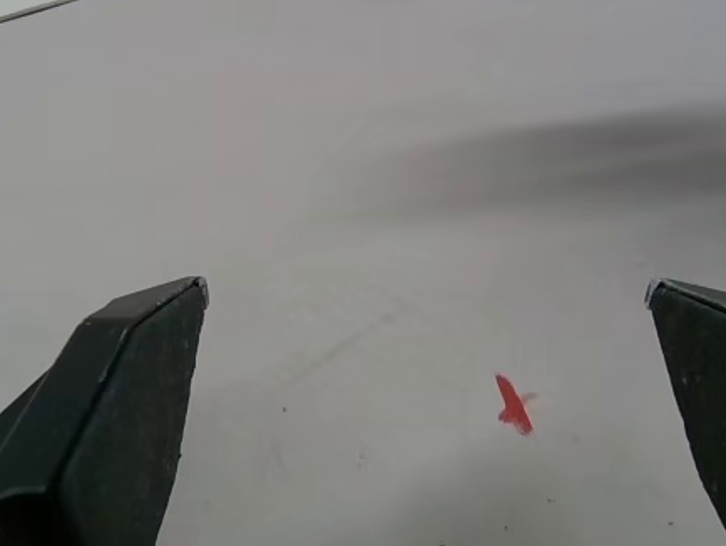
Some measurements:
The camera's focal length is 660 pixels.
Q1. i need the depth for the spot at [305, 169]
(A) 7.5in
(B) 15.2in
(C) 61.5in
(D) 30.6in
A1. A

Q2. In this photo, does the spot at [372, 317] lie less than 4in from the point the shot was taken from?
(A) No
(B) Yes
A2. A

Q3. Is the spot at [126, 51] further away from the camera than the spot at [159, 258]?
(A) Yes
(B) No
A3. A

Q4. Camera-to-spot at [427, 248] range?
(A) 7.1in
(B) 3.6in
A4. A

